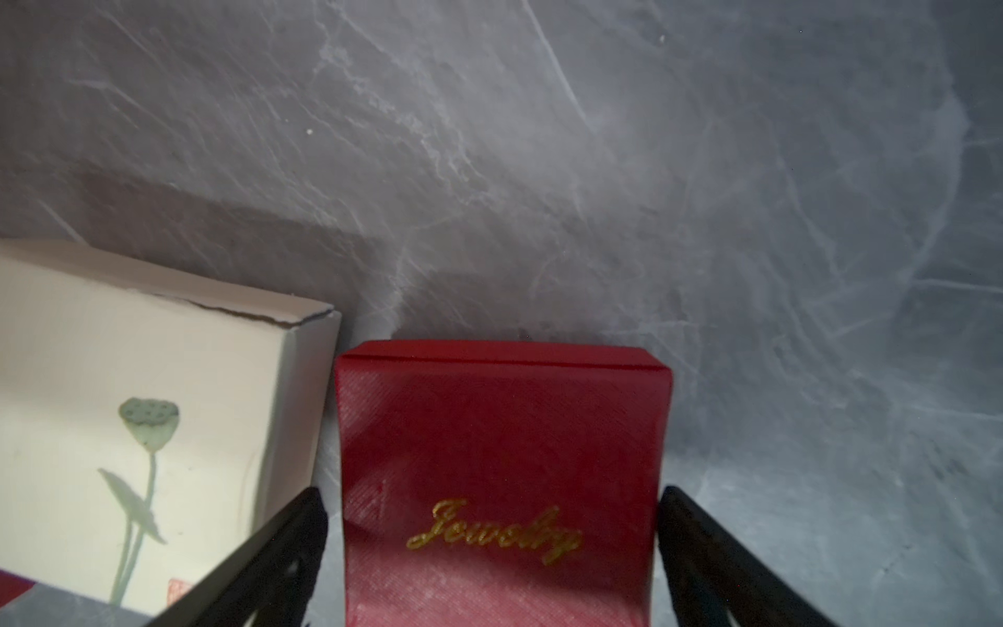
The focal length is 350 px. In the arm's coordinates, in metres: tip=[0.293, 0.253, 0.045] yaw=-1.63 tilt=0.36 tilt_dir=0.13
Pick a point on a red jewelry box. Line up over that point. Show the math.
Red jewelry box: at (503, 440)
Going straight down, the gripper lands at: (492, 506)
Offset right in the picture ≈ 0.003 m
Offset up in the picture ≈ 0.020 m
Picture right, in the arm's axes = (cos(yaw), sin(yaw)) = (cos(-1.63), sin(-1.63)) = (-0.059, -0.998)
Picture up, in the arm's axes = (-sin(yaw), cos(yaw)) = (0.998, -0.059)
Move = offset right * picture right + offset up * picture up = 0.003 * (-0.059, -0.998) + 0.020 * (0.998, -0.059) = (0.020, -0.004) m
Target = tip + move = (0.293, 0.253) + (0.020, -0.004) = (0.313, 0.249) m
Distance to move = sqrt(0.020^2 + (-0.004)^2) = 0.02040 m
Lined up before moving (within 0.02 m)? 0.02040 >= 0.02, so no
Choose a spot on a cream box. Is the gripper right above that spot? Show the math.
Cream box: at (165, 373)
Going straight down, the gripper lands at: (492, 506)
Offset right in the picture ≈ -0.084 m
Offset up in the picture ≈ 0.034 m
Picture right, in the arm's axes = (cos(yaw), sin(yaw)) = (cos(-1.63), sin(-1.63)) = (-0.059, -0.998)
Picture up, in the arm's axes = (-sin(yaw), cos(yaw)) = (0.998, -0.059)
Move = offset right * picture right + offset up * picture up = -0.084 * (-0.059, -0.998) + 0.034 * (0.998, -0.059) = (0.039, 0.082) m
Target = tip + move = (0.293, 0.253) + (0.039, 0.082) = (0.332, 0.335) m
Distance to move = sqrt(0.039^2 + 0.082^2) = 0.091 m
Lined up (within 0.02 m)? 0.091 >= 0.02, so no
